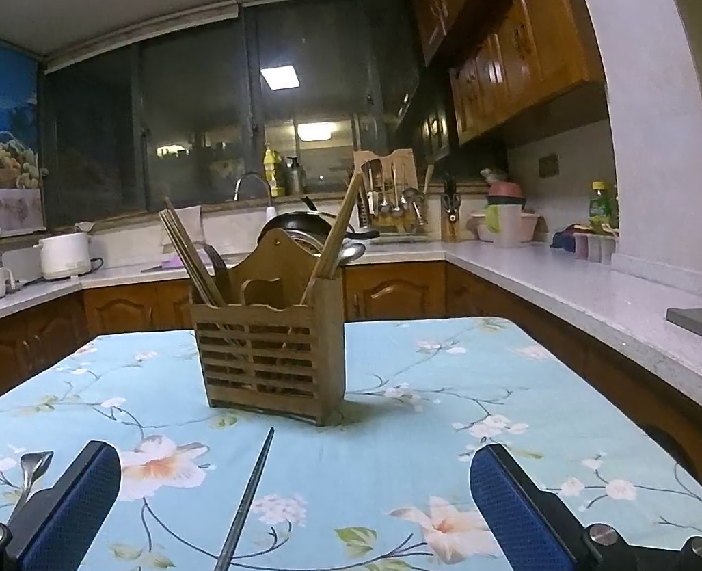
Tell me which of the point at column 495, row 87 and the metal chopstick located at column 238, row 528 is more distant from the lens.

The point at column 495, row 87 is the farther one.

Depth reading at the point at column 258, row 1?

1.91 m or so.

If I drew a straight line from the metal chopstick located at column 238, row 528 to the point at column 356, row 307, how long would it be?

Close to 1.25 m.

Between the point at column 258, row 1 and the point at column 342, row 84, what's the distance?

Estimated: 0.70 m.

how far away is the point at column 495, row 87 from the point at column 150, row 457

approx 1.59 m

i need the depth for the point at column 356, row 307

Its depth is about 1.48 m.

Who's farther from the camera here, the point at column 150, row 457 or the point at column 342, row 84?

Probably the point at column 342, row 84.

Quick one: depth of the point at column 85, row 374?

It's roughly 0.53 m from the lens.

